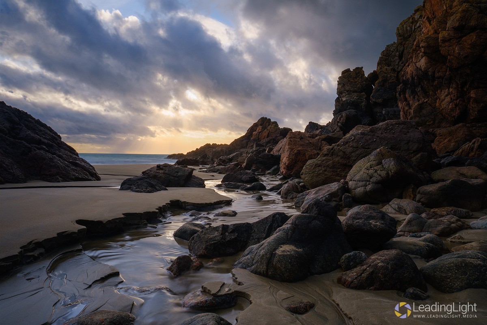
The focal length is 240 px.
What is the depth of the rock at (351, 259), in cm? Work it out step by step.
Edges: (340, 266), (363, 252)
Actual size ~ 35.1 cm
Size in pixels = sqrt((363 - 340)**2 + (266 - 252)**2) = 27 px
Depth = focal length * actual size / size in pixels = 240 * 35.1 / 27 = 312.0 cm
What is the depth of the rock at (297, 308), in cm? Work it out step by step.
Edges: (284, 307), (313, 307)
Actual size ~ 27.4 cm
Size in pixels = 313 - 284 = 29 px
Depth = focal length * actual size / size in pixels = 240 * 27.4 / 29 = 226.8 cm
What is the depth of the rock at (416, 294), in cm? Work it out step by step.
Edges: (404, 292), (429, 297)
Actual size ~ 24.5 cm
Size in pixels = sqrt((429 - 404)**2 + (297 - 292)**2) = 25 px
Depth = focal length * actual size / size in pixels = 240 * 24.5 / 25 = 235.2 cm
